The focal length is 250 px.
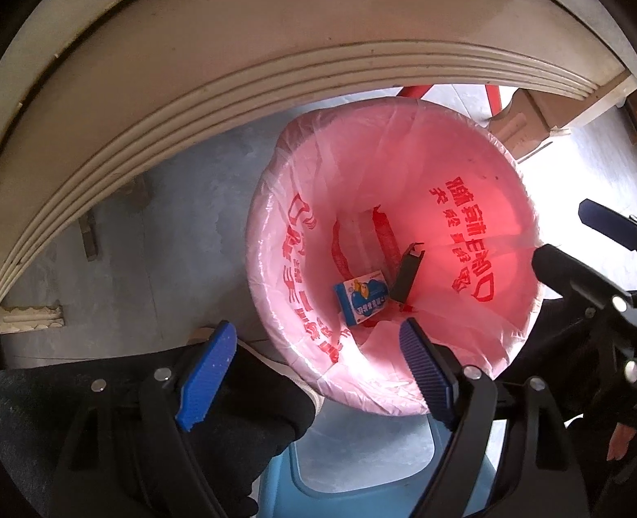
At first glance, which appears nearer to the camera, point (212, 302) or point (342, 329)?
point (342, 329)

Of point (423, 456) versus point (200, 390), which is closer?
point (200, 390)

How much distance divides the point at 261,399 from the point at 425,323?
0.224 m

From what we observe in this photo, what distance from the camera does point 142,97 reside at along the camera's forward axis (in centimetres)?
5.4

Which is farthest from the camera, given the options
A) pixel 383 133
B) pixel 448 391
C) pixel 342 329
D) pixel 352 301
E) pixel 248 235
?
pixel 352 301

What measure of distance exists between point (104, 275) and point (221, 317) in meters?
0.358

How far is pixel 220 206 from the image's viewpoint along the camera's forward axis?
45.7 cm

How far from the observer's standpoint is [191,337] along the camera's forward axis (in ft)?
1.385

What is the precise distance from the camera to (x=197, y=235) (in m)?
0.455

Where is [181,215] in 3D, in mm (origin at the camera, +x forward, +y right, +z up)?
(459, -283, 89)

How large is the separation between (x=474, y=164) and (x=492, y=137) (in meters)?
0.039

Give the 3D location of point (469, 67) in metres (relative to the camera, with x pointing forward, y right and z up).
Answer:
(0.079, 0.073, 0.093)

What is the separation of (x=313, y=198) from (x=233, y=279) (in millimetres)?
273

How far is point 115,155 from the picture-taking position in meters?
0.072

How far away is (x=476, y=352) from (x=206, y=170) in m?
0.539

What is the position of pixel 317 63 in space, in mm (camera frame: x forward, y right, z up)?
(71, 0, 71)

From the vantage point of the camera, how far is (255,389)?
0.271m

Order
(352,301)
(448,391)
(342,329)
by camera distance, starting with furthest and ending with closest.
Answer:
(352,301) → (342,329) → (448,391)

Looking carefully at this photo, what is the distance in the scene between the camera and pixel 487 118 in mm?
443

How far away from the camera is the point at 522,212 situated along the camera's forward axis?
17.3 cm

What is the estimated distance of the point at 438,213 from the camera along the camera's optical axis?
307 millimetres

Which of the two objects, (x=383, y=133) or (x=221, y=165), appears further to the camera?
(x=221, y=165)

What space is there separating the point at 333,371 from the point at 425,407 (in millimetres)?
79
